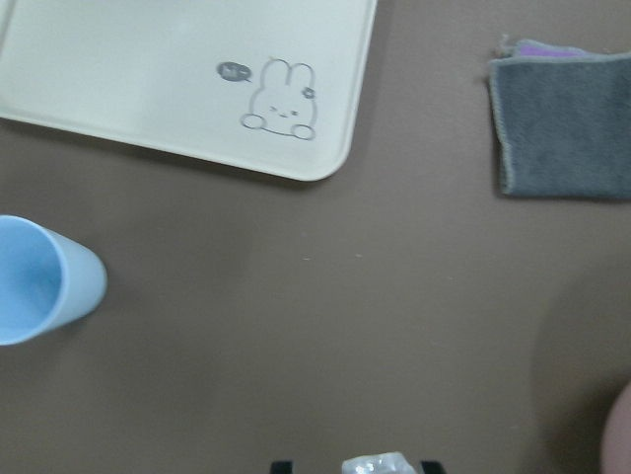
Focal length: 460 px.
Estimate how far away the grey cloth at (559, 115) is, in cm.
39.0
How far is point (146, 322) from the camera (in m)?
0.349
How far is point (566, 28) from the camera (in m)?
0.392
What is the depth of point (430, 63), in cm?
38.3
